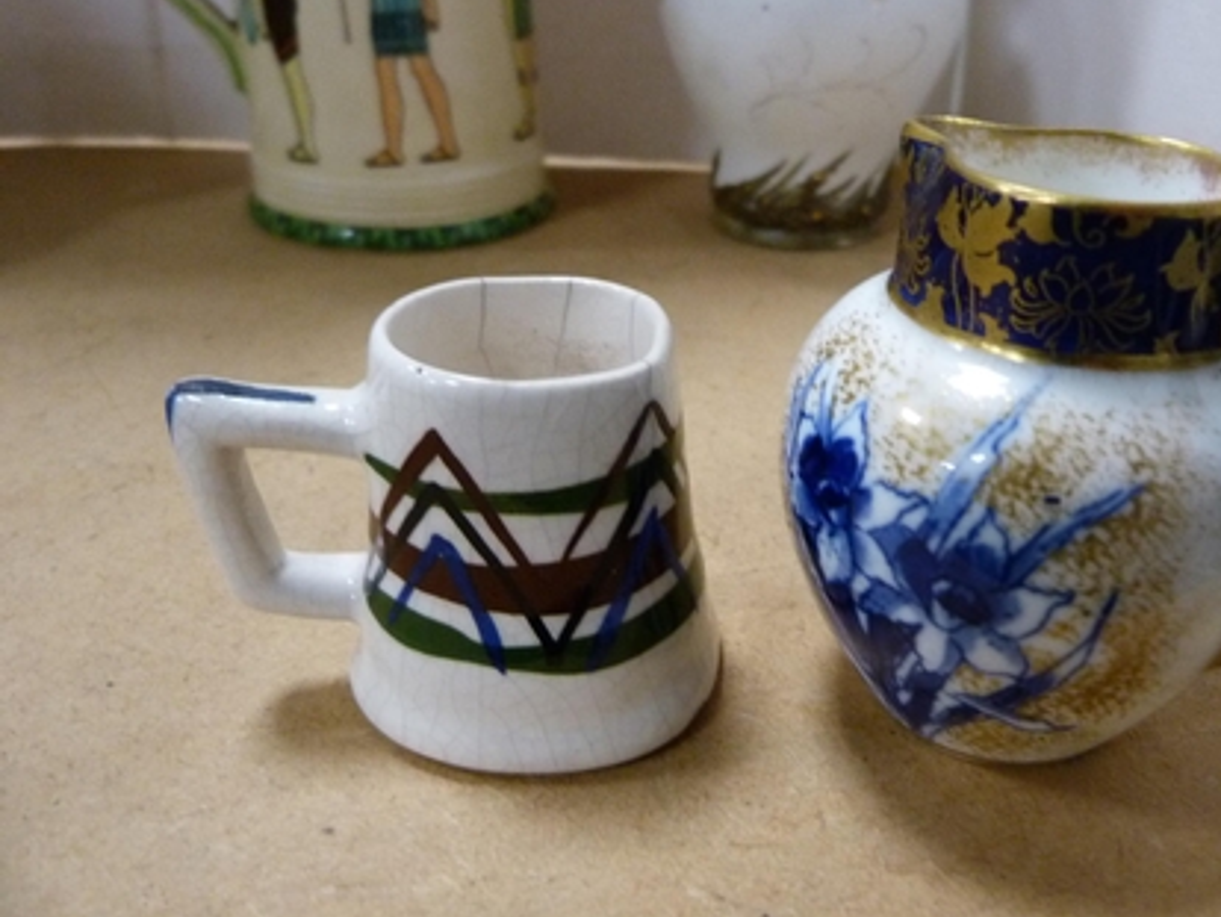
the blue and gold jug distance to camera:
26.8 cm
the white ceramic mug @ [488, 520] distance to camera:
28.8 cm
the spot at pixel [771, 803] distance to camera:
30.4 cm
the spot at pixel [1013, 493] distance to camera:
26.9 cm
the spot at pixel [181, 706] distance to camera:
32.4 cm
